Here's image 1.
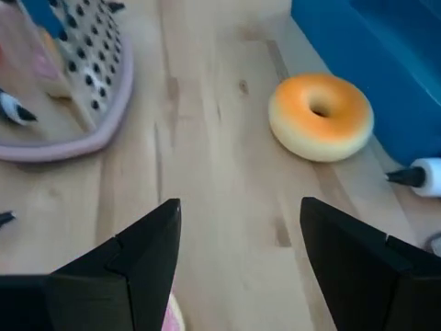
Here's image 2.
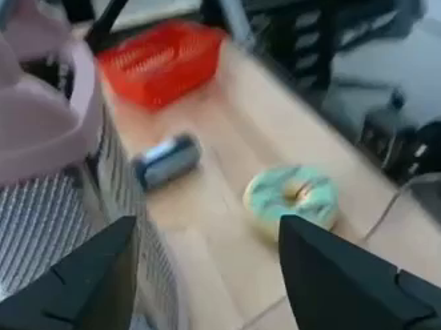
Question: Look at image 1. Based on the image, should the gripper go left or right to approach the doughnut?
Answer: right

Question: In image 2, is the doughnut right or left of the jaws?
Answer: right

